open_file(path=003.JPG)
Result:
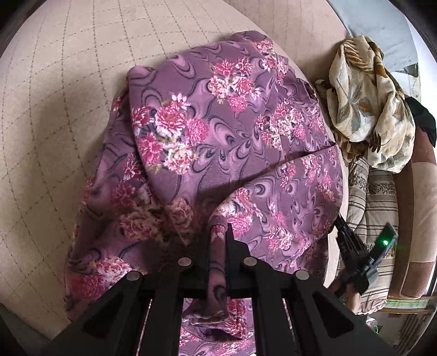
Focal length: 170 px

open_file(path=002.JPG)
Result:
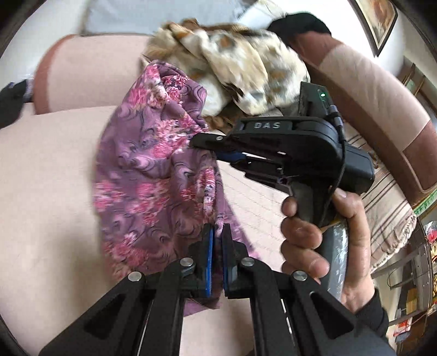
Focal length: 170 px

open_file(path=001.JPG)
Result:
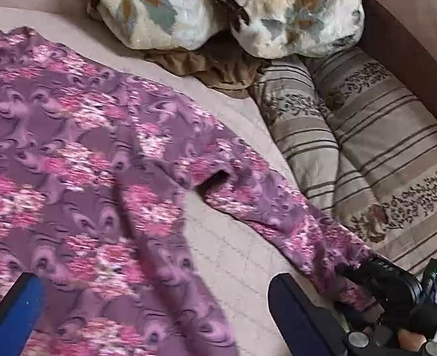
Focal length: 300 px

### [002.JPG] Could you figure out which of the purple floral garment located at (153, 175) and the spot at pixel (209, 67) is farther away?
spot at pixel (209, 67)

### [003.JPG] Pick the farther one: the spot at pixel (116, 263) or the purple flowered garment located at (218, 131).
purple flowered garment located at (218, 131)

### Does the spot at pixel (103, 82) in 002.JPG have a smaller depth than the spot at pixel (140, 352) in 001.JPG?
no

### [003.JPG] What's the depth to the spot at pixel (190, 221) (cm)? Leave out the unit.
11.7

